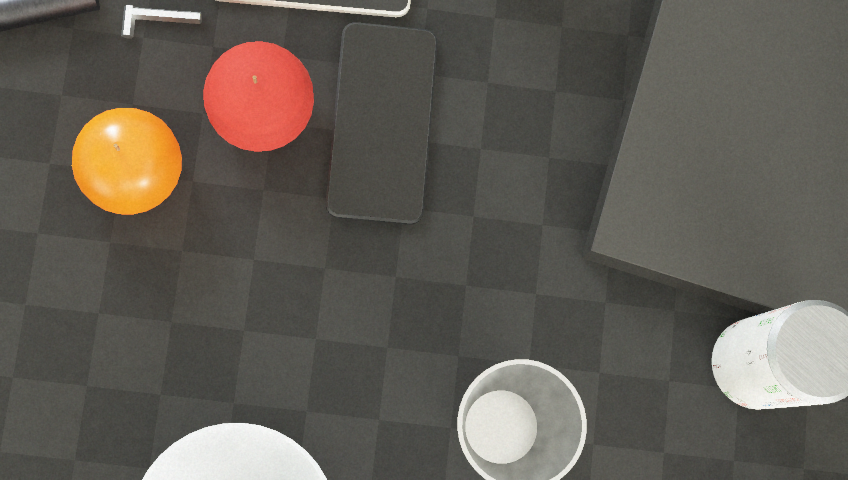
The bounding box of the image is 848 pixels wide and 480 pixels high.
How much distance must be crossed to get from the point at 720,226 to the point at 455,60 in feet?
0.755

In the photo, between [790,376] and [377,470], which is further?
[377,470]

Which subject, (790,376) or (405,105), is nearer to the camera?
(790,376)

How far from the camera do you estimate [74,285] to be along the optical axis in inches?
33.12

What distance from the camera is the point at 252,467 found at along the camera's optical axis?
822 mm

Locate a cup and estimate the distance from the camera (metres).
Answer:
[522,422], 0.843 metres

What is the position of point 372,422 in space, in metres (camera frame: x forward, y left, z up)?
(0.840, 0.037, -0.129)

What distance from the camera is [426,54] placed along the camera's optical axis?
88.0 cm

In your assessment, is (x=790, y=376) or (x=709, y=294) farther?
(x=709, y=294)

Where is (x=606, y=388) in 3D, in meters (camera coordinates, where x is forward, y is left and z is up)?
(0.856, -0.132, -0.107)

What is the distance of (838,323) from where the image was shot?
75.0cm

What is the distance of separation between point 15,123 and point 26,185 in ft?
0.154

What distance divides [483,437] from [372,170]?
0.682 ft

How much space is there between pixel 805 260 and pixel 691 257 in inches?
3.26

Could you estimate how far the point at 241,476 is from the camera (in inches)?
32.38

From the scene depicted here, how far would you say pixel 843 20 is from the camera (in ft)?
2.885

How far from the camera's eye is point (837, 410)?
86.5 centimetres

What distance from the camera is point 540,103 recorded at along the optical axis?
2.915 feet

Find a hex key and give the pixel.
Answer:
[155,16]
